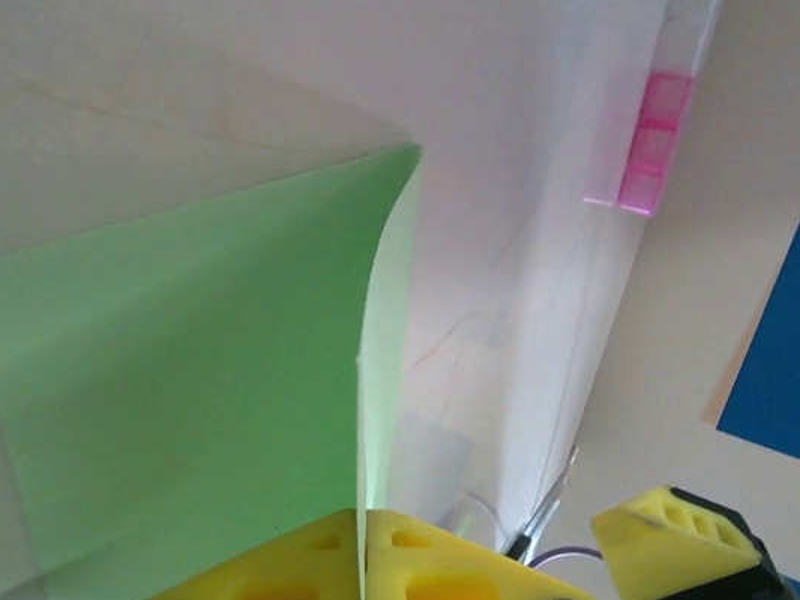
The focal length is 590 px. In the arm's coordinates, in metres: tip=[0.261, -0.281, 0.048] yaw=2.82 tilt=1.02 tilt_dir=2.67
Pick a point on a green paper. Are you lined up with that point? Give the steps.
Green paper: at (170, 353)
Where the gripper would land if lowered straight down: (216, 463)
Offset right in the image ≈ -0.004 m
Offset up in the image ≈ 0.028 m
Image right, in the arm's axes = (cos(yaw), sin(yaw)) = (cos(2.82), sin(2.82)) = (-0.949, 0.316)
Image up, in the arm's axes = (-sin(yaw), cos(yaw)) = (-0.316, -0.949)
Move = offset right × image right + offset up × image up = -0.004 × (-0.949, 0.316) + 0.028 × (-0.316, -0.949) = (-0.005, -0.028) m
New position = tip + move = (0.261, -0.281) + (-0.005, -0.028) = (0.256, -0.309) m
Length of the move = √((-0.005)² + (-0.028)²) = 0.028 m
Lined up (within 0.02 m)? 0.028 ≥ 0.02, so no
